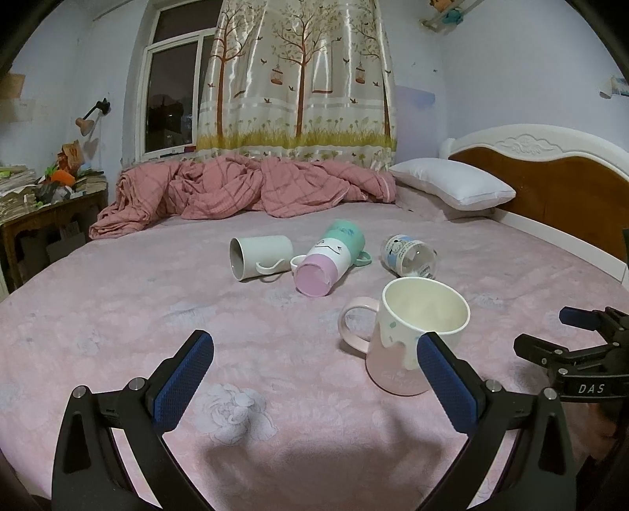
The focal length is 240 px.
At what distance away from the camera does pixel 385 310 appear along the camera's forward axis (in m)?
0.186

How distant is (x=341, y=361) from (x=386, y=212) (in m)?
0.940

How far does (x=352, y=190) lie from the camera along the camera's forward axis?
1217mm

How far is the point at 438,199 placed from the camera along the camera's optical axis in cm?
100.6

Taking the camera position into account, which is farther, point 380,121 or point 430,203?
point 380,121

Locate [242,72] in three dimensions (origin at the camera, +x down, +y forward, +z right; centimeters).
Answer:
(-112.3, 106.1, -41.8)

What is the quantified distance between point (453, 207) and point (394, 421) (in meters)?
0.946

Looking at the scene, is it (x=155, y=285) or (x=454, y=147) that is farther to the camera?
(x=454, y=147)

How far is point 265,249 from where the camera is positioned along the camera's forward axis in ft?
1.449

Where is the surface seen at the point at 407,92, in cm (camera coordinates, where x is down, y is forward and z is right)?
(-113.9, 124.2, 63.2)

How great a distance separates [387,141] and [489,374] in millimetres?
1425

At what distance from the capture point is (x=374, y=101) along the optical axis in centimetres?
116.2

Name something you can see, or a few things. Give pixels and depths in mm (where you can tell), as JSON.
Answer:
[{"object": "rumpled pink quilt", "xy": [244, 193], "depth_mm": 1026}, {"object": "pink bedspread", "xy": [118, 315], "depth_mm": 302}, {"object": "white pillow", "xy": [452, 189], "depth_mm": 845}, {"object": "cluttered side table", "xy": [43, 197]}, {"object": "small glass jar", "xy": [409, 258]}, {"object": "wooden headboard", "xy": [558, 189]}]

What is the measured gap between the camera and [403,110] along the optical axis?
128.6 centimetres

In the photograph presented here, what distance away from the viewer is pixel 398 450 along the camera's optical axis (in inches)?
5.35

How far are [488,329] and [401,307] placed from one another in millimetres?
167

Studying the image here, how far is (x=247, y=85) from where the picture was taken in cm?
107.2

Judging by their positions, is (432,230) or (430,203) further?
(430,203)
